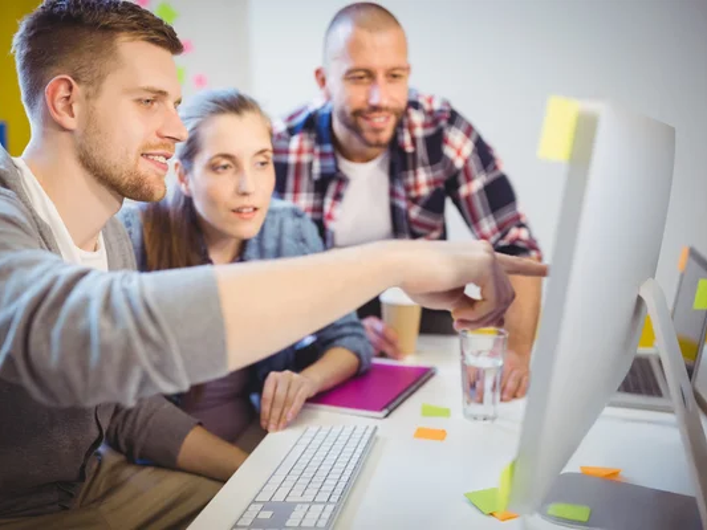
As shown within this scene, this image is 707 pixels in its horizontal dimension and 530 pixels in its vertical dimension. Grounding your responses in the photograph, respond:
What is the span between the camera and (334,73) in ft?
6.71

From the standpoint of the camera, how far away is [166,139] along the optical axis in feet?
3.52

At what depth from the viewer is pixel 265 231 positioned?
163 centimetres

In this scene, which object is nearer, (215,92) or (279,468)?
(279,468)

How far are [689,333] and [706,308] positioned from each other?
0.46 feet

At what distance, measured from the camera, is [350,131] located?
2057 mm

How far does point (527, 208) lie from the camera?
2645 millimetres

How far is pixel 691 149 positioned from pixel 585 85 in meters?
0.44

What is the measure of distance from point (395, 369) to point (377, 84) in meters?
0.91

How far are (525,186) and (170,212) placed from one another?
60.1 inches

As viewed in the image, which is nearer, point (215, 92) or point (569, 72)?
point (215, 92)

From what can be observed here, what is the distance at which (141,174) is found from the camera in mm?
1059

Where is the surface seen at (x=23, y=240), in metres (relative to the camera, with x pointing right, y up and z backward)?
(-0.33, 0.02, -0.69)

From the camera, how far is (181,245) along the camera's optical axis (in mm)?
1554

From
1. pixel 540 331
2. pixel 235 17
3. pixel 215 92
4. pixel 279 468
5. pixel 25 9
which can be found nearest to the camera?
pixel 540 331

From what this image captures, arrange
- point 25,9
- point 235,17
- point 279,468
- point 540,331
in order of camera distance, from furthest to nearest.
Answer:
1. point 235,17
2. point 25,9
3. point 279,468
4. point 540,331

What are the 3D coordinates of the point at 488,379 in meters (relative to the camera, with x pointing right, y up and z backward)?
(0.23, -0.19, -1.15)

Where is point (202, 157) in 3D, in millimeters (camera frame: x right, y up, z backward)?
(-338, 242, -1532)

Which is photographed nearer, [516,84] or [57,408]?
[57,408]

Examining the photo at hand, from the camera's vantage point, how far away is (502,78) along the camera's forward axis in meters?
2.62

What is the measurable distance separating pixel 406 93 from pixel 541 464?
5.11 ft

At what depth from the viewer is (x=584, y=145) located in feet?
1.79

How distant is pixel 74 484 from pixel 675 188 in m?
2.11
